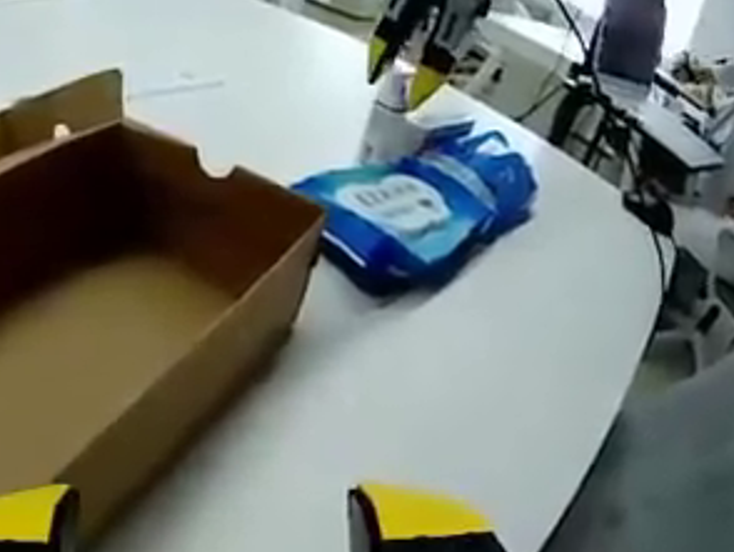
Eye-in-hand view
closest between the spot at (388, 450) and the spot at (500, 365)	the spot at (388, 450)
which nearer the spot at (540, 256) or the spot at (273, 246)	the spot at (273, 246)
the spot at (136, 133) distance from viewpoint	299 mm
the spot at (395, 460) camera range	286 mm
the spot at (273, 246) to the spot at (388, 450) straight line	136 mm
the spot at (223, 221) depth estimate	311 mm
